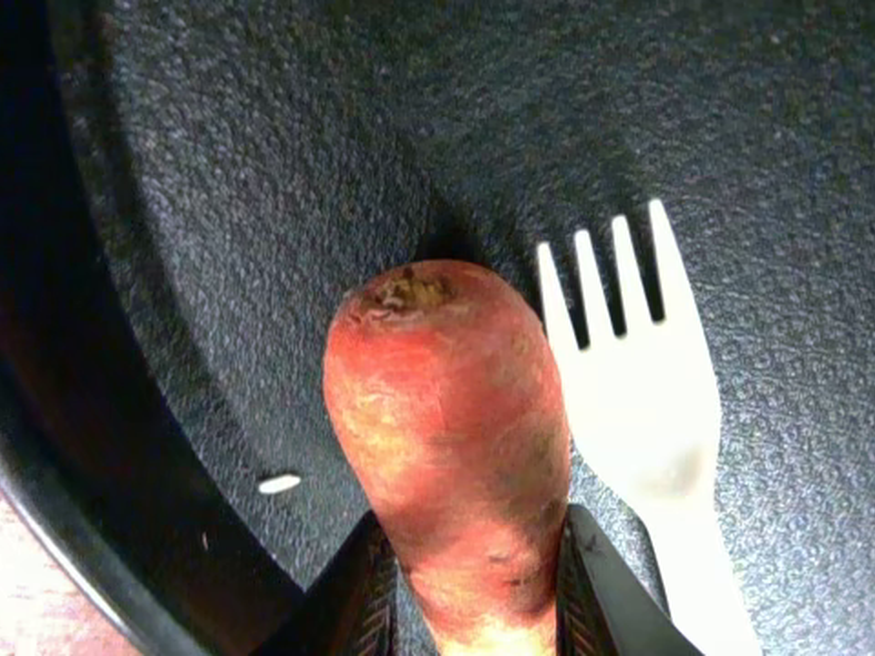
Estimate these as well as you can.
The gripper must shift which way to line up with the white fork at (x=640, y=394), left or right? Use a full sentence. From the hand's current position, the white fork at (x=640, y=394) is to the right.
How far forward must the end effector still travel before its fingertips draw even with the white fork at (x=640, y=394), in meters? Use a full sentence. The approach depth from the fingertips to the white fork at (x=640, y=394) is about 0.015 m.
